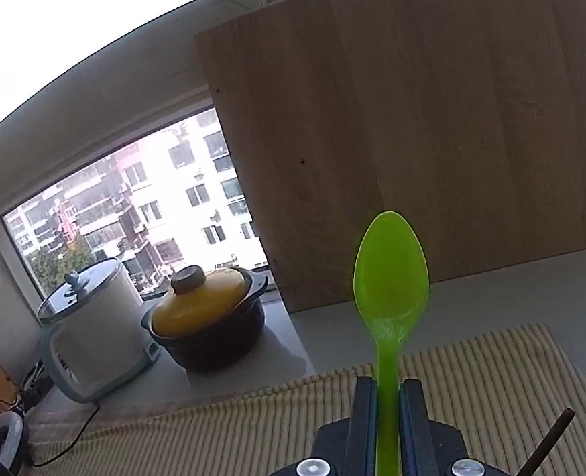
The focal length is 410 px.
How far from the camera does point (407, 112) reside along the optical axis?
464 millimetres

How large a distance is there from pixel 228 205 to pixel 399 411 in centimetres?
58.8

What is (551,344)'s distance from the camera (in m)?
0.350

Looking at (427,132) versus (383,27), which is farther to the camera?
(427,132)

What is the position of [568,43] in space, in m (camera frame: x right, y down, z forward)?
(0.322, -0.255, 0.386)

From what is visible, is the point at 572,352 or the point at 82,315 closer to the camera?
the point at 572,352

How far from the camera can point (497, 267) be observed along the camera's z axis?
51.4cm

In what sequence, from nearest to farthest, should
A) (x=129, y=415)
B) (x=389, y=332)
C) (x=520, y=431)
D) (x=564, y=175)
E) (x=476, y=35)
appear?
(x=389, y=332) < (x=520, y=431) < (x=476, y=35) < (x=564, y=175) < (x=129, y=415)

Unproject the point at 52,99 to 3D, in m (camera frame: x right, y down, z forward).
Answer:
(-0.405, -0.230, 0.569)

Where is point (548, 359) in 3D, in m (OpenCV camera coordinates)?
(0.247, 0.118, 0.335)

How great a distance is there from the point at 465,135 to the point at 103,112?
513mm

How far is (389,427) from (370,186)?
42.4cm

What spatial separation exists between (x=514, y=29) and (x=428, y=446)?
49.4cm

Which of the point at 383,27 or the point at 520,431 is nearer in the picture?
the point at 520,431

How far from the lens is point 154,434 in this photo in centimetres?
44.8

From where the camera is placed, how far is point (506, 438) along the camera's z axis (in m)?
0.283

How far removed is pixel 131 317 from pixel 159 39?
0.401m

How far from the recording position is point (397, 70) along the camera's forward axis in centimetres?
44.7

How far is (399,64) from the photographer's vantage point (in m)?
0.445

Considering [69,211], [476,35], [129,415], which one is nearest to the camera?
[476,35]

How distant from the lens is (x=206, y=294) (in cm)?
52.4

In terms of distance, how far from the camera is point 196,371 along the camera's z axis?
0.544m

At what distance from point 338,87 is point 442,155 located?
152mm
